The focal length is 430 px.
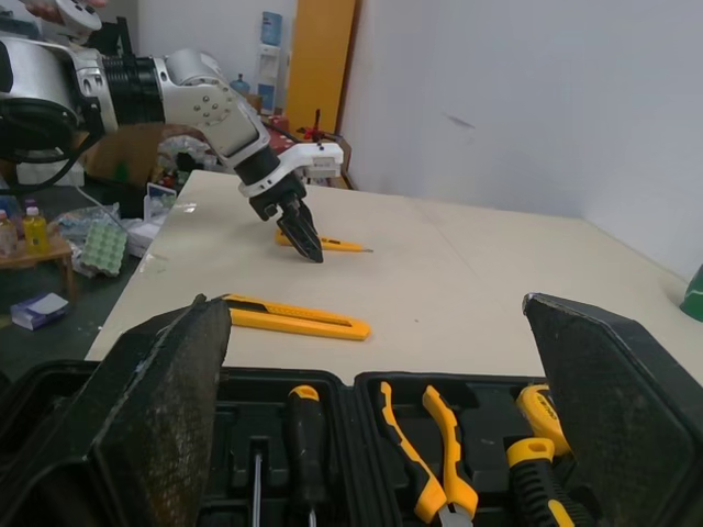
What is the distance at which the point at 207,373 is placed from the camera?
0.08 m

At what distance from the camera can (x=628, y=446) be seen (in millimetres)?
64

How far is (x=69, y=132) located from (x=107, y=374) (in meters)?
0.36

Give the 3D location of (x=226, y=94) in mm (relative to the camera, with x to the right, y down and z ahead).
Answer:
(-116, -158, 397)

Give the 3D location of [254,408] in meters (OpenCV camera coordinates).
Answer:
(-0.063, 0.093, 0.277)

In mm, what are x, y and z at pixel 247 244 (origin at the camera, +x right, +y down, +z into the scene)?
(-122, -25, 503)

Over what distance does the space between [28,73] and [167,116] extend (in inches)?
4.02

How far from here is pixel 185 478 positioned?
68 millimetres

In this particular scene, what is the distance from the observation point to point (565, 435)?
0.273ft

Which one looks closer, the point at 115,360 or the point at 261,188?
the point at 115,360

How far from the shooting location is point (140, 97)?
0.37 meters

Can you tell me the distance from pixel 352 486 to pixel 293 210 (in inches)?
12.27

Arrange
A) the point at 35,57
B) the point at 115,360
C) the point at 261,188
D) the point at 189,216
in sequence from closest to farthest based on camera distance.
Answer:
the point at 115,360 → the point at 35,57 → the point at 261,188 → the point at 189,216

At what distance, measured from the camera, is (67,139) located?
347 millimetres

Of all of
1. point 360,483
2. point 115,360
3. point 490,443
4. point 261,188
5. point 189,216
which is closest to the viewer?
point 115,360

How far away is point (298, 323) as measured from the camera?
0.38 meters

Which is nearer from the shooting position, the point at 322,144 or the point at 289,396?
the point at 289,396

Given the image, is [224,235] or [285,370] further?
[224,235]

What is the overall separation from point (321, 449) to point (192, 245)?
1.021 ft

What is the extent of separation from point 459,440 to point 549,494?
54mm

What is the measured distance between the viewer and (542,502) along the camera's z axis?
230 millimetres

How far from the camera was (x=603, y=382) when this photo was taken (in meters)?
0.07

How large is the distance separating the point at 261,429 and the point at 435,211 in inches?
22.73
